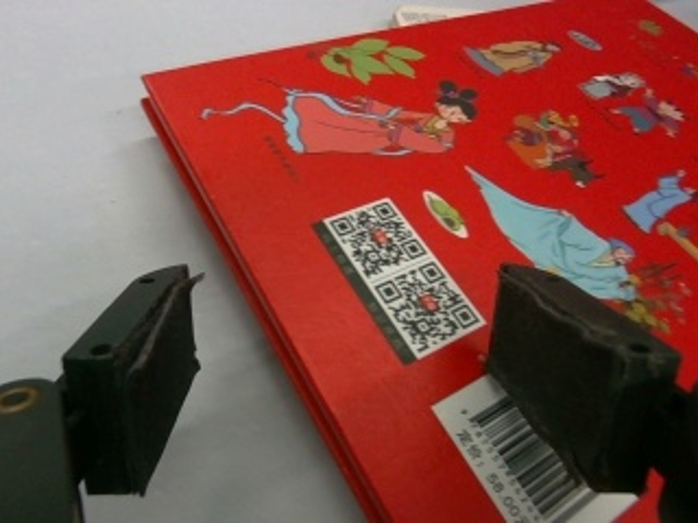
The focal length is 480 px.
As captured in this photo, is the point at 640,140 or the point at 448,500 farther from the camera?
the point at 640,140

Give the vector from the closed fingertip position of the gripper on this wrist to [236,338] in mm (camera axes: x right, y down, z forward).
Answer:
(-30, 14, 15)

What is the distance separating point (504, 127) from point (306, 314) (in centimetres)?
10.1

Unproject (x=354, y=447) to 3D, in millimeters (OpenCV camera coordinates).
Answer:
(1, 37, 95)

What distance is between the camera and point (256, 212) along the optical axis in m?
0.122

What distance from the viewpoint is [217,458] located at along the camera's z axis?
112 millimetres

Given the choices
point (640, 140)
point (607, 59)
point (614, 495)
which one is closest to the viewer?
point (614, 495)

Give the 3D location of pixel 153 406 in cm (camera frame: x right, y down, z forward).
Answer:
(-3.1, 2.3, 7.2)

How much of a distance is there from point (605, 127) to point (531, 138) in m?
0.034

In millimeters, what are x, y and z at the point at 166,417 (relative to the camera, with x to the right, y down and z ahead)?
(-31, 27, 78)

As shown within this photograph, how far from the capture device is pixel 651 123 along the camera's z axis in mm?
186

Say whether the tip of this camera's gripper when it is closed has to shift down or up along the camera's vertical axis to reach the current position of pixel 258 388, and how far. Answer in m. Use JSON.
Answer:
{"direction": "down", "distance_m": 0.026}

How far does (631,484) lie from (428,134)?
4.39 inches

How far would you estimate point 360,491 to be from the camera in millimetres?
97

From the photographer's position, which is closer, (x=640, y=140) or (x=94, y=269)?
(x=94, y=269)

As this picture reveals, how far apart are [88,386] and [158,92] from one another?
0.104 metres

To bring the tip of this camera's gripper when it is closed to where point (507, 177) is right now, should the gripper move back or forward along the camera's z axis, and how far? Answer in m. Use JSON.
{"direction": "forward", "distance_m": 0.037}

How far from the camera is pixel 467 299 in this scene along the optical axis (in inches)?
4.76

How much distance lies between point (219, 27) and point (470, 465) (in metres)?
0.195

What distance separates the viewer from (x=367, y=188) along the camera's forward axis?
134 millimetres

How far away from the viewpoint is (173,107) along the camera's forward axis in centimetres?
13.7

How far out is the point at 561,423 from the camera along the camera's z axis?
7.6 centimetres

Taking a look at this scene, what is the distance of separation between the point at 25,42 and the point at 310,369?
0.173m

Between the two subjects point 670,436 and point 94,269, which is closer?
point 670,436

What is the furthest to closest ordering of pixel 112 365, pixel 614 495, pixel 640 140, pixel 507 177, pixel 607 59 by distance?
pixel 607 59, pixel 640 140, pixel 507 177, pixel 614 495, pixel 112 365

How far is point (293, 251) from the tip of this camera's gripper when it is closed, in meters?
0.017

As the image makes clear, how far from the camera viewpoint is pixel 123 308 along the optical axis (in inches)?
2.94
